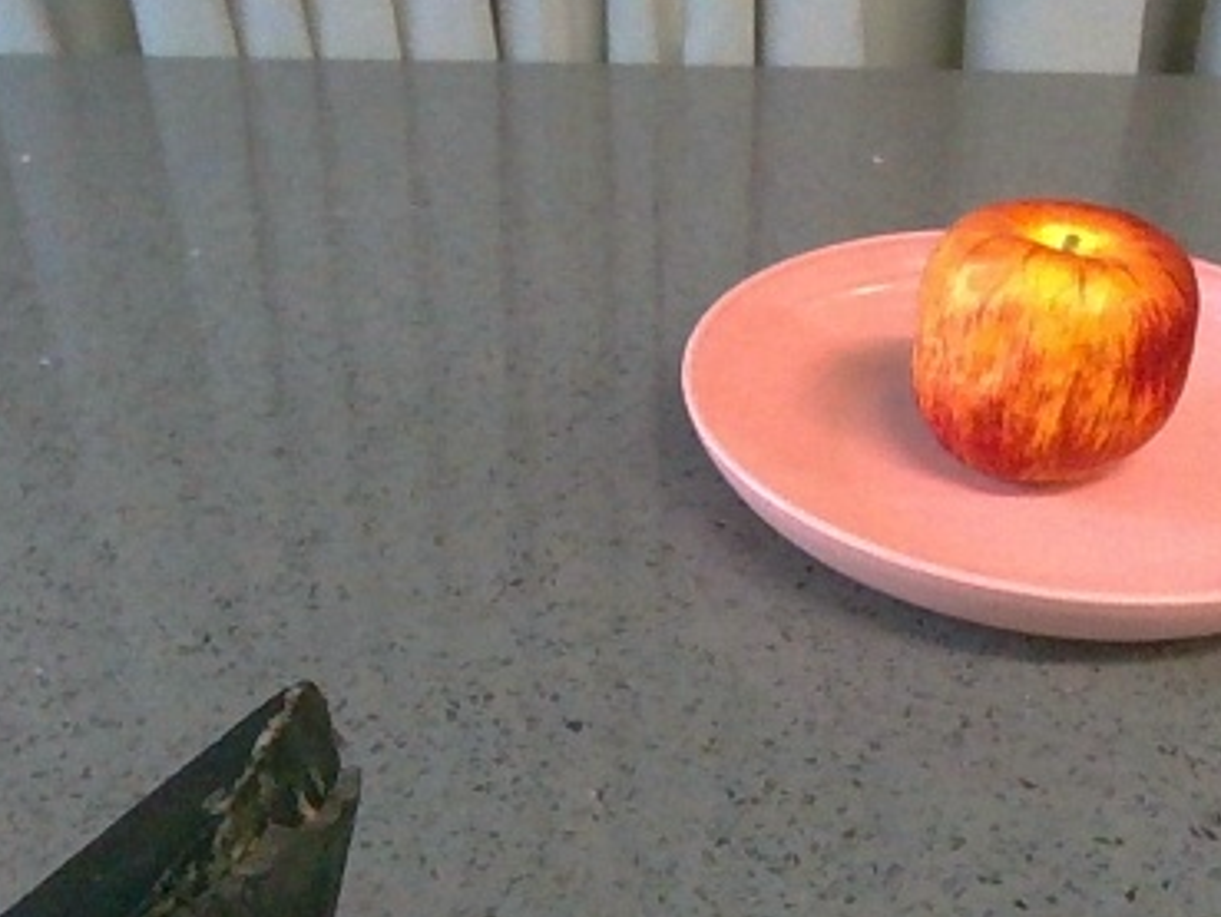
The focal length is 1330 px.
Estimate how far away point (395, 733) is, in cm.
26.7
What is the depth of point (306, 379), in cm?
40.1
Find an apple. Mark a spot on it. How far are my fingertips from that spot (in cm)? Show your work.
Where the fingertips would meet: pixel (866, 700), depth ≈ 10.2 cm
Apple: pixel (1057, 329), depth ≈ 30.3 cm
Ahead = object depth - fingertip depth = 30.3 - 10.2 = 20.1 cm
Right of the fingertips ≈ 6.1 cm
Down from the fingertips ≈ -4.3 cm
Straight-line distance = √(ahead² + right² + down²) = √(20.1² + 6.1² + (-4.3)²) = 21.4 cm
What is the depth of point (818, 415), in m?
0.367
